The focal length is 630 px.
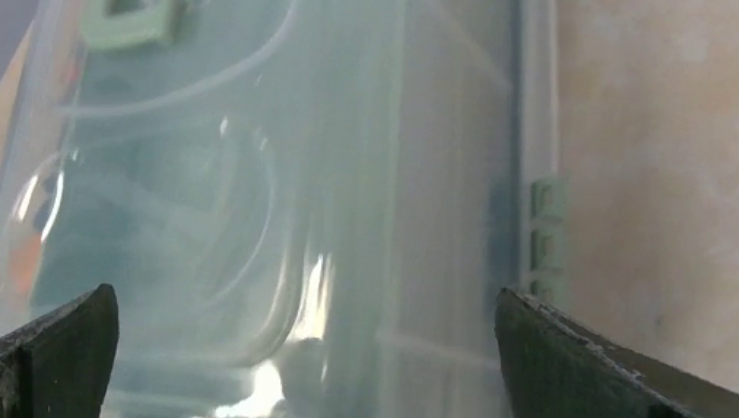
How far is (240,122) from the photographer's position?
19.2 cm

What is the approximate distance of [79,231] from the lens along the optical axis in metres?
0.210

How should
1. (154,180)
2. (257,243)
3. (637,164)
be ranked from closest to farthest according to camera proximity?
(257,243) < (154,180) < (637,164)

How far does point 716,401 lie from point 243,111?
0.147 meters

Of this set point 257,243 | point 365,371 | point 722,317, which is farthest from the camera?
point 722,317

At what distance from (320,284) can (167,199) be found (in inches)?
2.55

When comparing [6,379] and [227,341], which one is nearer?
[6,379]

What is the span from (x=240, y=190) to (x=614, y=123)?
250 mm

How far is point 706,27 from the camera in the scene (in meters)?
0.353

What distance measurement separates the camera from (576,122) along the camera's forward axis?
37.1cm

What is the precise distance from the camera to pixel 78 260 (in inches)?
8.12

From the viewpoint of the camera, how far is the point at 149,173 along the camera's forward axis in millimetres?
203

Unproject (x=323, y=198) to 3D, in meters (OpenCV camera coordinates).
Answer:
(-0.013, -0.003, 0.172)

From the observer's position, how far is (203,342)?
6.85 inches

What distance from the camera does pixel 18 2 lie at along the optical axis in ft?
2.529

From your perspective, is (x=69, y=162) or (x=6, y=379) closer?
(x=6, y=379)

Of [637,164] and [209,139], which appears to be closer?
[209,139]

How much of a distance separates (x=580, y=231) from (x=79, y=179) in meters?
0.256

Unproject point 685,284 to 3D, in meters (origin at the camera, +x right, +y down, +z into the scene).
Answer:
(0.154, 0.037, 0.320)

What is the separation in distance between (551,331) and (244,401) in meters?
0.084

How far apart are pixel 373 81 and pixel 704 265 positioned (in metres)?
0.222

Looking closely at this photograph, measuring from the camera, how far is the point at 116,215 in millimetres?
205

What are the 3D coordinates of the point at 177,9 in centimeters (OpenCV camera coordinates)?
(-6.8, -7.0, 21.8)
